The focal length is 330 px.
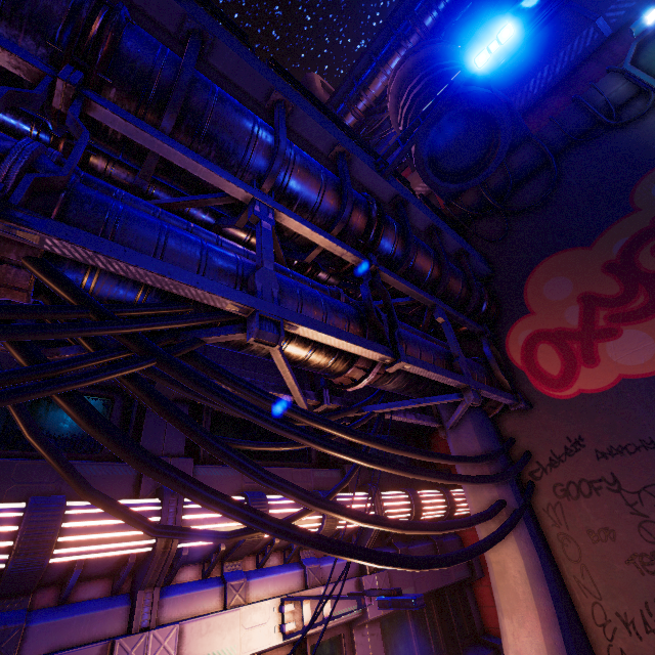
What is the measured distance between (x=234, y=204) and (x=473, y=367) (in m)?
6.62

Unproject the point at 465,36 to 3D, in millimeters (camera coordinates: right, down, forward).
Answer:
(13010, -27519, 30953)

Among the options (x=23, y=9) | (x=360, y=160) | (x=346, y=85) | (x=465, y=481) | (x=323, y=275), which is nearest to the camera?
(x=23, y=9)

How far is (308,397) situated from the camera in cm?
629

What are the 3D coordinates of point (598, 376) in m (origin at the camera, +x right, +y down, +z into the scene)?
(6.66, 1.20, 8.05)

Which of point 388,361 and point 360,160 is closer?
point 388,361

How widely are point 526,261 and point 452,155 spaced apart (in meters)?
3.95

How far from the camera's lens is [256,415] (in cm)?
373

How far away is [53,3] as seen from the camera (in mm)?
3619

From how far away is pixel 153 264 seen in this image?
3152 millimetres

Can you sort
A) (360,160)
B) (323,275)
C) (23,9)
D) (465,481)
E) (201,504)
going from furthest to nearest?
(323,275)
(360,160)
(465,481)
(23,9)
(201,504)

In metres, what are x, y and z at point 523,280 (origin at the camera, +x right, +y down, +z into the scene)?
(6.03, -1.43, 10.07)

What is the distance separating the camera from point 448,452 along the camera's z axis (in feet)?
40.6

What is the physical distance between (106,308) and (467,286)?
337 inches

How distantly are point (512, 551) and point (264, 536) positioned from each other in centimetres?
524

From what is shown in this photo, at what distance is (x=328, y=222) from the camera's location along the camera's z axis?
6207 millimetres

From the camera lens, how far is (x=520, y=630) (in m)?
6.25

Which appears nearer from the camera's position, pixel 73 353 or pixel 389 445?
pixel 73 353

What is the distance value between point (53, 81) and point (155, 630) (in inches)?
287

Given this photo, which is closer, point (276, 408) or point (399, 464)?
point (276, 408)

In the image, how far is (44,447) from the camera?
3.34m

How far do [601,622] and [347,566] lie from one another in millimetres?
6600

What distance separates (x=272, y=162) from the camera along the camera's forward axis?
5.09m
